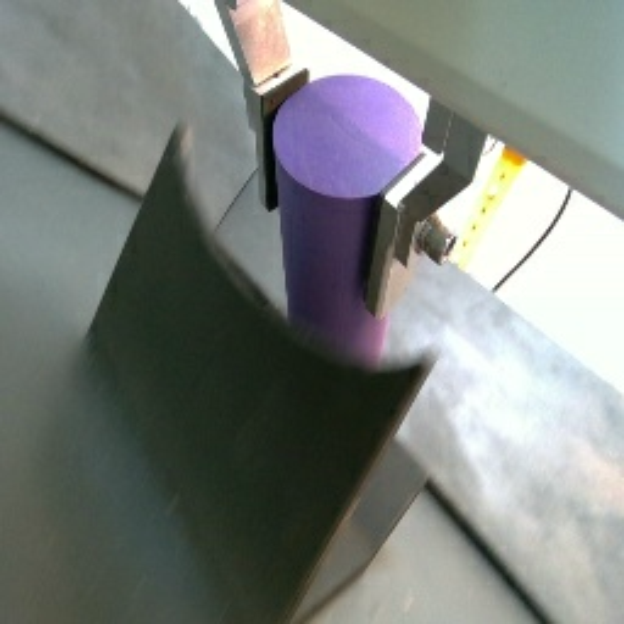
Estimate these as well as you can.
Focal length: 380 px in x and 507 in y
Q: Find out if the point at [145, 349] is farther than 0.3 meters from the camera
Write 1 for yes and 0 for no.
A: 0
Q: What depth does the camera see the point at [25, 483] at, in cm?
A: 9.4 centimeters
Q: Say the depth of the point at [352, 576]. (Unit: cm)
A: 14.4 centimeters
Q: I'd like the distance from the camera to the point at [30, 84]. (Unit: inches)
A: 11.5 inches
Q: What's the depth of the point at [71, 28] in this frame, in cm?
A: 32.5 centimeters
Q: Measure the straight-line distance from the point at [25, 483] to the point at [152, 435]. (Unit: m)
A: 0.042 meters
